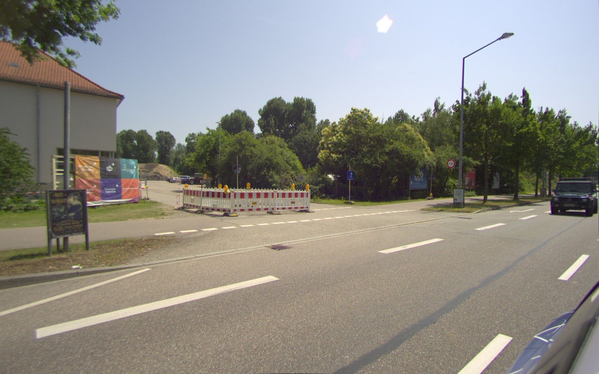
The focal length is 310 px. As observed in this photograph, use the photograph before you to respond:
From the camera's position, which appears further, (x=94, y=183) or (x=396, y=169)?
(x=396, y=169)

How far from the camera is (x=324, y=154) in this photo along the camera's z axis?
28.9m

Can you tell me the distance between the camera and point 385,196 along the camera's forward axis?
30.5m

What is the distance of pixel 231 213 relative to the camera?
13.6 meters

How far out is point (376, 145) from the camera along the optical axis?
1128 inches

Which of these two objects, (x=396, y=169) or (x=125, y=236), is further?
(x=396, y=169)

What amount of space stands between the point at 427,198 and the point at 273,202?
14.6 meters

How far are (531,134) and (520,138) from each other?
1259 mm

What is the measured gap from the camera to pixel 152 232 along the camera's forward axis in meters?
8.87

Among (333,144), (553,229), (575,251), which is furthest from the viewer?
(333,144)

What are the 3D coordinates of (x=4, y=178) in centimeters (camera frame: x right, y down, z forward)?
(-1214, -22, 1291)

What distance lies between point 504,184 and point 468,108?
114 ft

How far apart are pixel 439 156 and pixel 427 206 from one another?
59.0 feet

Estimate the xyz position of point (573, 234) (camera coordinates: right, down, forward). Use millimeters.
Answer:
(8716, 1553, 9721)

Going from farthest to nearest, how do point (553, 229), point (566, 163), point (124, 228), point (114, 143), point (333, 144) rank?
1. point (566, 163)
2. point (333, 144)
3. point (114, 143)
4. point (553, 229)
5. point (124, 228)

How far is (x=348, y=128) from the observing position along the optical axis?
101ft

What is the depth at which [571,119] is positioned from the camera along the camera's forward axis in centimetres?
4265

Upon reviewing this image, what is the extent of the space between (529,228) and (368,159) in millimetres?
15614

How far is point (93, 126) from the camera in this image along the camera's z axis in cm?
2545

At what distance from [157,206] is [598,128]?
52.0 metres

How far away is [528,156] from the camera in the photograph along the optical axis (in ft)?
102

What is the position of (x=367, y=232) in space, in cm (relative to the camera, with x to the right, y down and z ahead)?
(225, 149, 976)

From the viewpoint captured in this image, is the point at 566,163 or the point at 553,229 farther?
the point at 566,163
